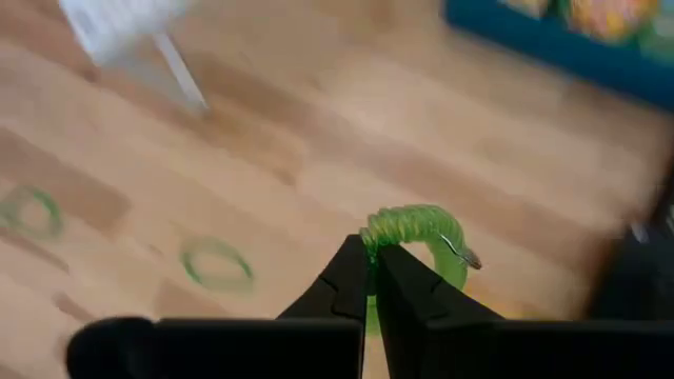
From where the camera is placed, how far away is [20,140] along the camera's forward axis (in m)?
0.376

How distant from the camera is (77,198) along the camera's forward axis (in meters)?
0.362

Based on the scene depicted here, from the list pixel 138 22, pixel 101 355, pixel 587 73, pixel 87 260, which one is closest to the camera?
pixel 101 355

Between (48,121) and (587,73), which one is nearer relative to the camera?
(587,73)

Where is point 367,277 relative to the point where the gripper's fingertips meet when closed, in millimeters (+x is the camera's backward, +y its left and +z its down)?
(34, 4, 1)

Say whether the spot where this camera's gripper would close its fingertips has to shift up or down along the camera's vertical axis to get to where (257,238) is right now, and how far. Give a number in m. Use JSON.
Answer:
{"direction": "down", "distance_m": 0.028}

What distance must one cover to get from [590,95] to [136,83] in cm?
45.6

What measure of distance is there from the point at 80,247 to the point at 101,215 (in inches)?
1.61

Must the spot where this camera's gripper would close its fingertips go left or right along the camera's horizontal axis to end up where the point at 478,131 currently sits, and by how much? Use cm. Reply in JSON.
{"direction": "right", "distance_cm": 12.4}

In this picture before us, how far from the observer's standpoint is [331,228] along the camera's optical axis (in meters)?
0.329

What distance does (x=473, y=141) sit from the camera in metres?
0.322

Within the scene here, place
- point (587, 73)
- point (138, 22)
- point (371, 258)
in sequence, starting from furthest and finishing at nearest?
point (587, 73) → point (138, 22) → point (371, 258)

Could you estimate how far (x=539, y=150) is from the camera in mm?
314

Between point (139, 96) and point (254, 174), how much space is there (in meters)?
0.157

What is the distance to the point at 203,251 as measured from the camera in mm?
341

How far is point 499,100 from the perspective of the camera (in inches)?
12.71

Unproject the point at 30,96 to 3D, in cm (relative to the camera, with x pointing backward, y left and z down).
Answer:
(-38.0, 34.4, -10.6)

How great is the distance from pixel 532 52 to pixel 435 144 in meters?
0.121

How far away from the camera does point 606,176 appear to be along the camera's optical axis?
12.04 inches

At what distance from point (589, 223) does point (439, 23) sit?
0.767 feet

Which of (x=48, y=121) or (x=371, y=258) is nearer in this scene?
(x=371, y=258)

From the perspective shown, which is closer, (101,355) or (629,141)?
(101,355)

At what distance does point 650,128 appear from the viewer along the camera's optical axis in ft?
1.001

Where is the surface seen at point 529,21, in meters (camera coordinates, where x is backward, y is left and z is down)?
(-0.290, -0.165, -0.145)

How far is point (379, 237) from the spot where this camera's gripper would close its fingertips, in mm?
10

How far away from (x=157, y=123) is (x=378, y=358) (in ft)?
1.065

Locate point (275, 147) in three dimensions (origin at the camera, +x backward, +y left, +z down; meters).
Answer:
(-0.343, 0.062, -0.043)
